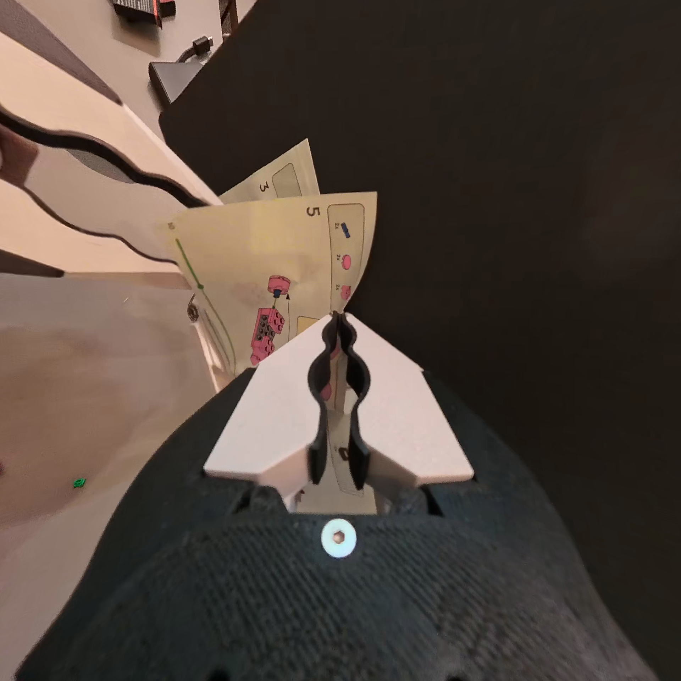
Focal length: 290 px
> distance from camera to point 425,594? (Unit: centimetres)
4.4 centimetres.
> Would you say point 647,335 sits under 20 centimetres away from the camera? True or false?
True.
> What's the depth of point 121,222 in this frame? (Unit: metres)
0.298 metres.
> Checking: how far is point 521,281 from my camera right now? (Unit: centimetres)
10.3 centimetres.
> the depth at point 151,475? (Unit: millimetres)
64 millimetres.
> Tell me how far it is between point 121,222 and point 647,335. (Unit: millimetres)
404 millimetres.
